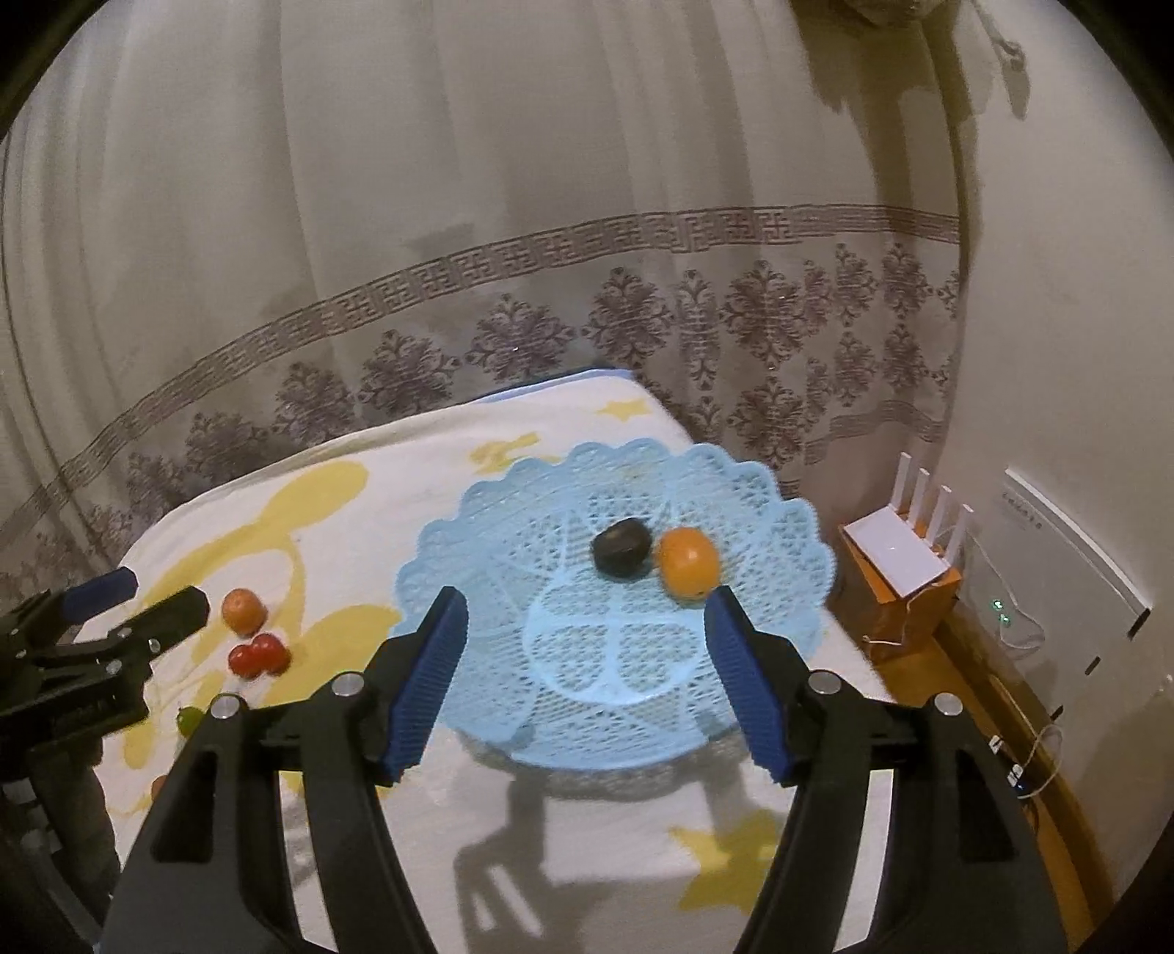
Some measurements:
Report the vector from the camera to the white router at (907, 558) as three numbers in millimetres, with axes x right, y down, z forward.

(662, 155, 734)

